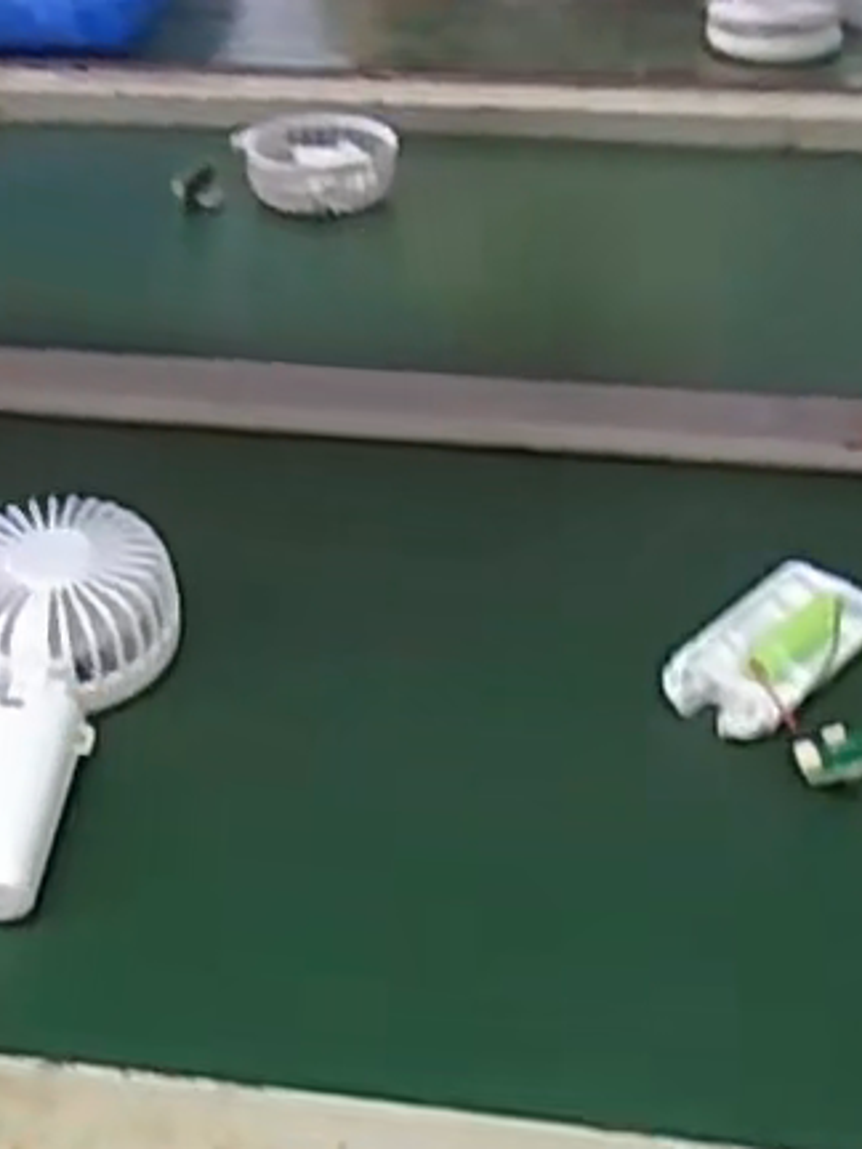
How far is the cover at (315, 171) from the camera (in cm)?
99.8
